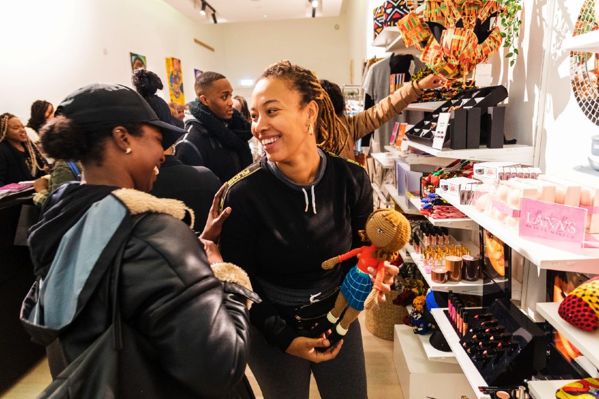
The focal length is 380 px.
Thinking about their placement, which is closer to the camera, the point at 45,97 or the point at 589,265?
the point at 589,265

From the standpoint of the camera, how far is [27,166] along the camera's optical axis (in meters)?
3.73

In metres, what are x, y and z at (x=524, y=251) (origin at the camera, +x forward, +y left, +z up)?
(1.11, -0.65, -0.15)

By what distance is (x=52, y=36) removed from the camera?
454cm

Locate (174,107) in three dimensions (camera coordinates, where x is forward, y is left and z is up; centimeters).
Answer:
(648, 212, 155)

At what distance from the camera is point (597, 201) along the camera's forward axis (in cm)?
111

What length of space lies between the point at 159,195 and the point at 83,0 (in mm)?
4880

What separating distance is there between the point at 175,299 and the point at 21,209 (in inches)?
107

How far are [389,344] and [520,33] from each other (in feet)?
7.17

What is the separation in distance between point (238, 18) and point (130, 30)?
343 cm

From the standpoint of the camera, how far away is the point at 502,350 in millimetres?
1415

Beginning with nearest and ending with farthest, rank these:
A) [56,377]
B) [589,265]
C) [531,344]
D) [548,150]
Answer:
[56,377] → [589,265] → [531,344] → [548,150]

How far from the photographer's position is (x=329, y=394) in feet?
4.79

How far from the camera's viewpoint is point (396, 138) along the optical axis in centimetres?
297

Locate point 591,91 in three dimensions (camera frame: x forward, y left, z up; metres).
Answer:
(1.31, -1.00, 0.37)

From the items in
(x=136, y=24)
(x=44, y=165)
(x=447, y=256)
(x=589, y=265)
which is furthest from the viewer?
(x=136, y=24)

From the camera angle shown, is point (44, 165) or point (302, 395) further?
point (44, 165)

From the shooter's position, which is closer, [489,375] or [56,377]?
[56,377]

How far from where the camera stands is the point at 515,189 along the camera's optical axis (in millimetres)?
1265

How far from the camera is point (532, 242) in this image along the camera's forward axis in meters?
1.16

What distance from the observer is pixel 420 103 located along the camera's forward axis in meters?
2.49

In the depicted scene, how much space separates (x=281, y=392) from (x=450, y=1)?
173cm

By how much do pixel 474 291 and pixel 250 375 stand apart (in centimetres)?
164
